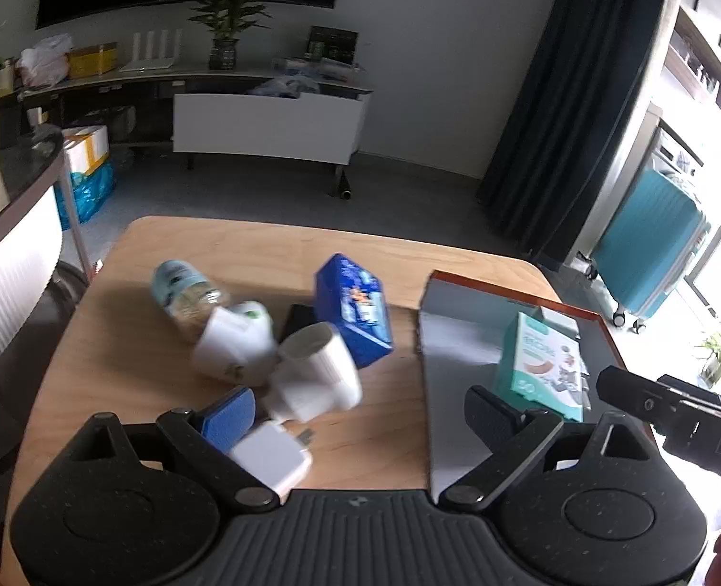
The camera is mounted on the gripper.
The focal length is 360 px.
[request] From the camera, how far is the wooden table located at [124, 365] in centimetres? Tell me briefly.
[reply] About 23.0 centimeters from the camera.
[request] dist the spot at [90, 180] to the wooden table located at [124, 365] in centimetres? Answer in a sentence.
[reply] It's about 103.1 centimeters.
[request] Measure how much further back the spot at [500, 169] is relative to the spot at [541, 444]. Measure in centimetres. Tell me briefly.
[reply] Roughly 134.9 centimeters.
[request] From the camera, how far is the spot at [90, 180] in centimetres? Answer in a sentence.
[reply] Its depth is about 86.6 centimeters.
[request] Let me know the depth of the spot at [411, 276]. Measure in centimetres. Tell me briefly.
[reply] About 39.7 centimeters from the camera.
[request] How far is it from the spot at [500, 169] over to the spot at [546, 264] in centimetres? Tell me briefly.
[reply] Around 46.9 centimeters.
